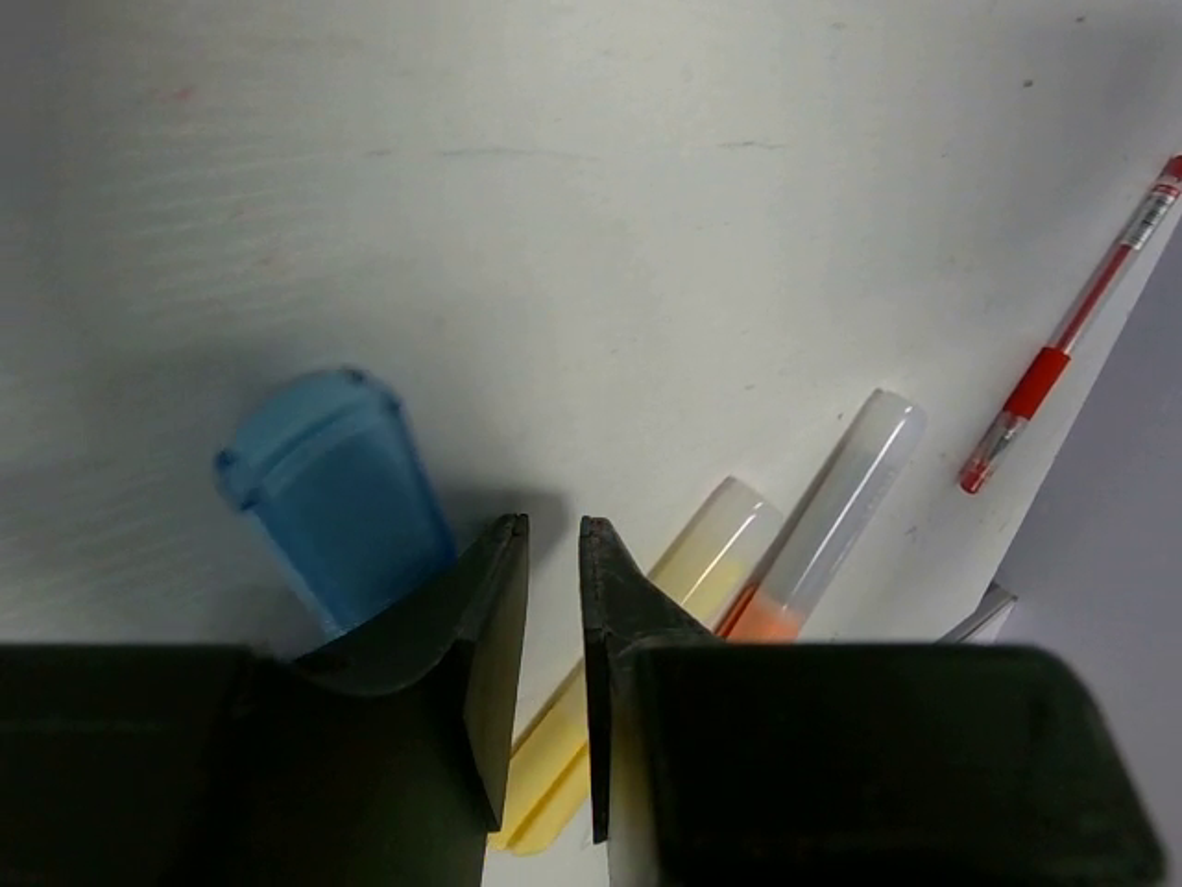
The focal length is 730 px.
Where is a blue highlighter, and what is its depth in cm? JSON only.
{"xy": [333, 490], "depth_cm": 11.1}
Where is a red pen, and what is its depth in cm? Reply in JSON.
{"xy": [1072, 333], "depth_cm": 28.9}
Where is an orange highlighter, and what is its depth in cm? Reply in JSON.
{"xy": [841, 490], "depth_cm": 22.1}
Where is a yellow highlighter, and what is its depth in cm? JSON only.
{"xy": [711, 540], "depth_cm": 18.8}
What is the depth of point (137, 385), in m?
0.092
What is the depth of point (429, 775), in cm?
6.2
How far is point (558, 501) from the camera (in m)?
0.154
